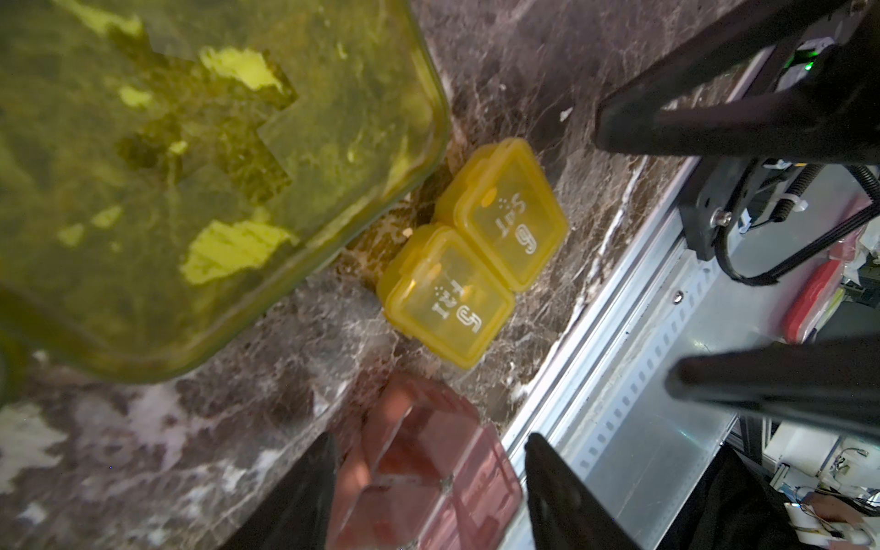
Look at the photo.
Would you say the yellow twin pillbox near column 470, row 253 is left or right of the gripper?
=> Right, judging by the image.
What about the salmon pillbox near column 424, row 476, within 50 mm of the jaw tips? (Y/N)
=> Y
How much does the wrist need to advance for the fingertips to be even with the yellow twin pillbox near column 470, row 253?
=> About 1.8 cm along the axis.
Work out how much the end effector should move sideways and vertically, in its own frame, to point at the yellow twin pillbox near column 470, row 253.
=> The gripper should go 1.2 cm to the right and 5.4 cm up.
